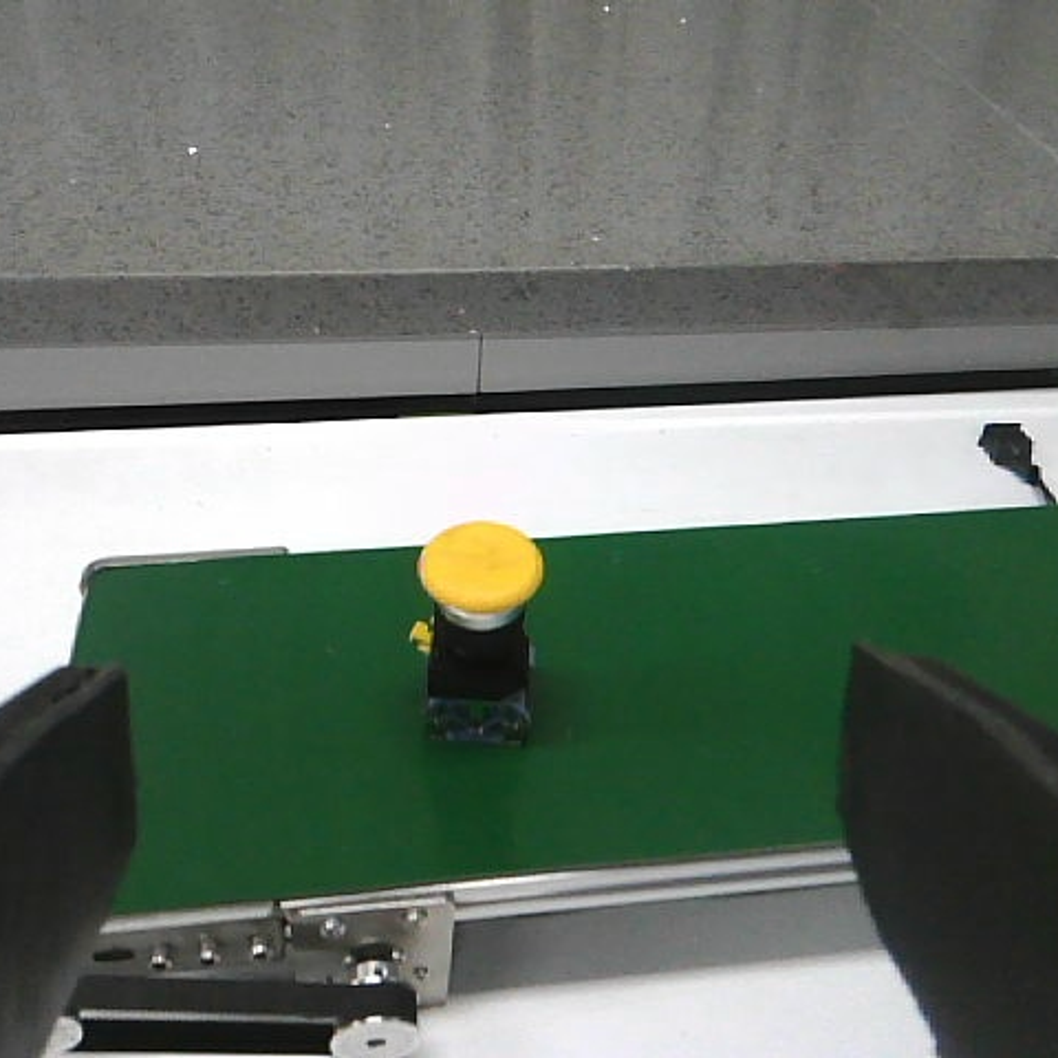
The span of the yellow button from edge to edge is 0.04 m.
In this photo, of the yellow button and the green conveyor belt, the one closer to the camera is the yellow button.
